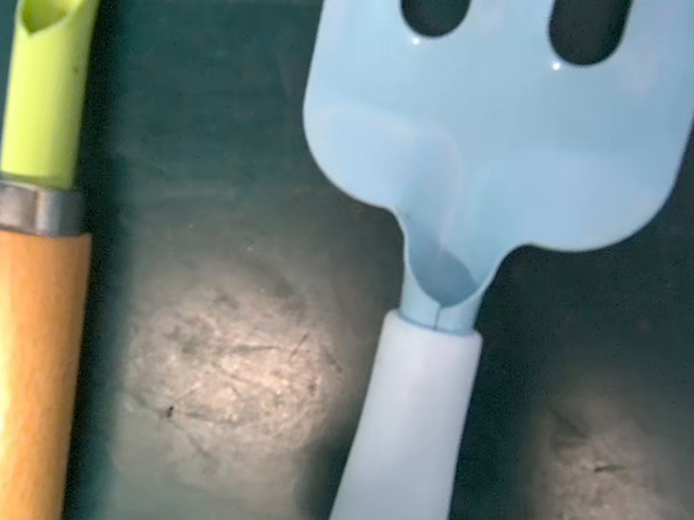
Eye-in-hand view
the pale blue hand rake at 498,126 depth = 10.1 cm
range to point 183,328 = 11.7 cm
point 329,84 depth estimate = 10.5 cm
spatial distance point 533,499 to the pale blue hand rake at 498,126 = 7.0 cm
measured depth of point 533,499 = 10.7 cm
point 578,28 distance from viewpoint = 10.2 cm
